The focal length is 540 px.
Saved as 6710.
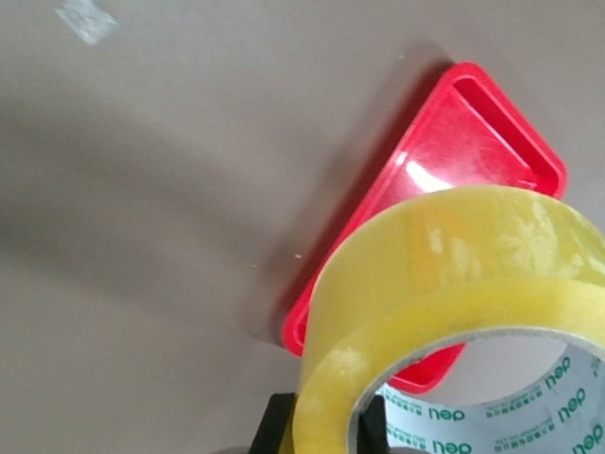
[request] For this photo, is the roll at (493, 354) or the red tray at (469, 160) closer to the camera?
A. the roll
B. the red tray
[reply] B
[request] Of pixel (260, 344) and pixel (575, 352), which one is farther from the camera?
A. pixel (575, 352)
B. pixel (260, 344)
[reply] B
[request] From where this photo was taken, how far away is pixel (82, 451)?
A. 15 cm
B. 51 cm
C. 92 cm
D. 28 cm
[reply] B
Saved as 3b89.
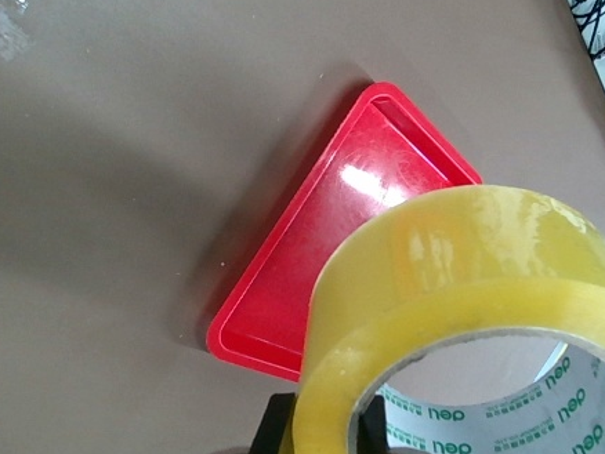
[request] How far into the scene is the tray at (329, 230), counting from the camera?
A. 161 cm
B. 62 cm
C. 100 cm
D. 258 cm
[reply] B
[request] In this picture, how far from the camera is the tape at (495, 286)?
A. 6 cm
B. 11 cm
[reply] B
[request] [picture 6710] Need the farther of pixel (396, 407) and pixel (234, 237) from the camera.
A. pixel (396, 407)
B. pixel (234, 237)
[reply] B
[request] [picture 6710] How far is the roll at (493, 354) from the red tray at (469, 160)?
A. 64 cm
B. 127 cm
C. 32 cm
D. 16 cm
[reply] C
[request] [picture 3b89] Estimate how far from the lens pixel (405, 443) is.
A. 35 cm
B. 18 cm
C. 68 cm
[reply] B
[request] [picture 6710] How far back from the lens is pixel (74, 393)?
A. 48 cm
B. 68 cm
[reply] A
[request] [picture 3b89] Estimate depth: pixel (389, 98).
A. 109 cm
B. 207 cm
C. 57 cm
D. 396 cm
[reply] C
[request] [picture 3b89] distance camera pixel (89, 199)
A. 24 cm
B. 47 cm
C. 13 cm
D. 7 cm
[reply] B
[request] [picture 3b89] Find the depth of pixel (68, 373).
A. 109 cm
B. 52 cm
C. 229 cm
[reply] B
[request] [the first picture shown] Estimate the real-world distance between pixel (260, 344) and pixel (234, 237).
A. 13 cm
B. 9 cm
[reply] A
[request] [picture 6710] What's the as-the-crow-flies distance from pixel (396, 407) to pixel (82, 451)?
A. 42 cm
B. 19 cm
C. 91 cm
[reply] A
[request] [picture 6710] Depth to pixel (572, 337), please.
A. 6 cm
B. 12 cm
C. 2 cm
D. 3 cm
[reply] B
